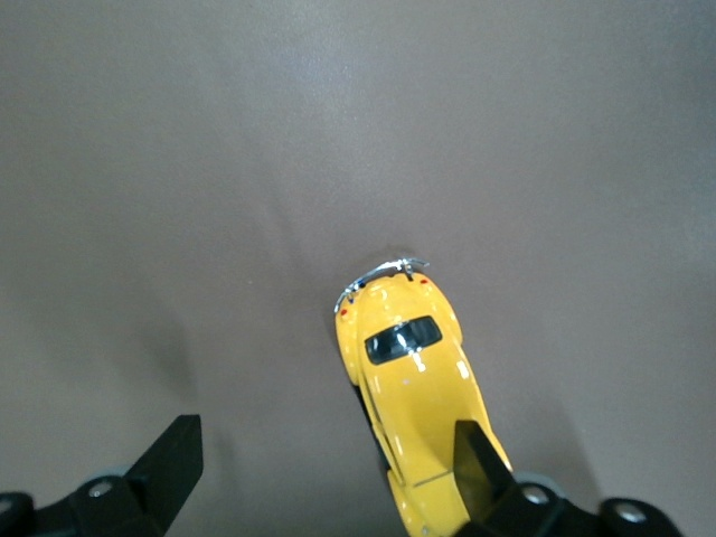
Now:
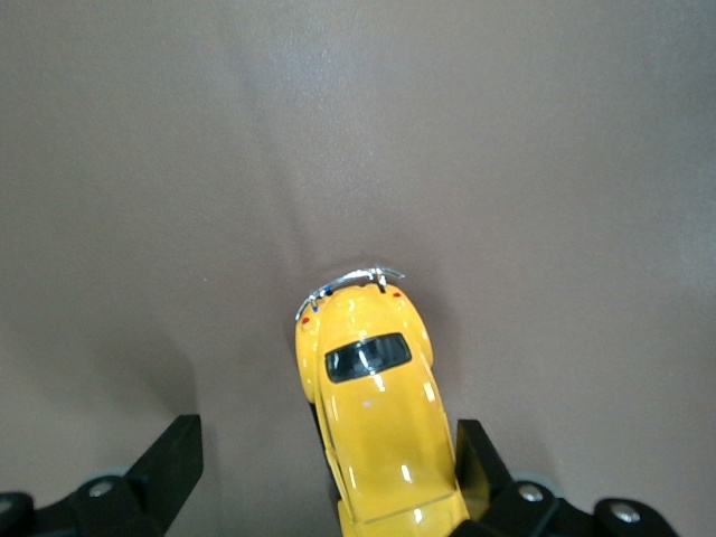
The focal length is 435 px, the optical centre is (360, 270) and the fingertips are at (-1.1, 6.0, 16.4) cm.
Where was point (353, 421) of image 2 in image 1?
[396, 397]
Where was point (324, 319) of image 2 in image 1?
[361, 309]
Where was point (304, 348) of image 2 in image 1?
[345, 336]
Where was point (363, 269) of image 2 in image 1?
[390, 260]
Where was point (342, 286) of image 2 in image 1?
[374, 278]
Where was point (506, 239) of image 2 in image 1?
[521, 229]
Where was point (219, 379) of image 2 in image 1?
[265, 370]
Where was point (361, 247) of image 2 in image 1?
[388, 242]
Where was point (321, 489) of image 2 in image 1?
[370, 462]
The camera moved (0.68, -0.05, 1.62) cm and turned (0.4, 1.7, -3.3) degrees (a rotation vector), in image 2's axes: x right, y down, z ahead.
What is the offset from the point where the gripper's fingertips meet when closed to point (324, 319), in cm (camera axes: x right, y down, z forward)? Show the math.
In image 1: (361, 309)
Lens distortion: small
Without the rotation = (361, 309) rotated by (-0.4, -1.7, 3.3) degrees = (346, 312)
Disparity in x = 346 - 324 = 22 px
Pixels from centre = 346 - 360 = -14 px
Depth = (focal length * move right - pixels from centre * move ahead) / disparity = (435 * 0.68 - (-14) * 1.62) / 22 = (295.8 - (-22.68)) / 22 = 318.48 / 22 = 14.5 cm
Right of the camera = (x - centre x) * depth / focal length = (324 - 360) * 14.5 / 435 = -1.2 cm
Down from the camera = (y - centre y) * depth / focal length = (319 - 270) * 14.5 / 435 = 1.6 cm
Offset = (right, down, depth) - fingertips = (-1.2, 1.6, 14.5) - (-1.1, 6.0, 16.4) = (-0.1, -4.4, -1.9) cm
Between the fingers? no
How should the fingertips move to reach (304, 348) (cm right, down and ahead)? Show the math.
In image 1: (345, 336)
Lens distortion: small
Without the rotation = (345, 336) rotated by (-0.4, -1.7, 3.3) degrees = (328, 338)
Disparity in x = 328 - 304 = 24 px
Pixels from centre = 328 - 360 = -32 px
Depth = (focal length * move right - pixels from centre * move ahead) / disparity = (435 * 0.68 - (-32) * 1.62) / 24 = (295.8 - (-51.84)) / 24 = 347.64 / 24 = 14.5 cm
Right of the camera = (x - centre x) * depth / focal length = (304 - 360) * 14.5 / 435 = -1.9 cm
Down from the camera = (y - centre y) * depth / focal length = (348 - 270) * 14.5 / 435 = 2.6 cm
Offset = (right, down, depth) - fingertips = (-1.9, 2.6, 14.5) - (-1.1, 6.0, 16.4) = (-0.8, -3.4, -1.9) cm
Between the fingers? no
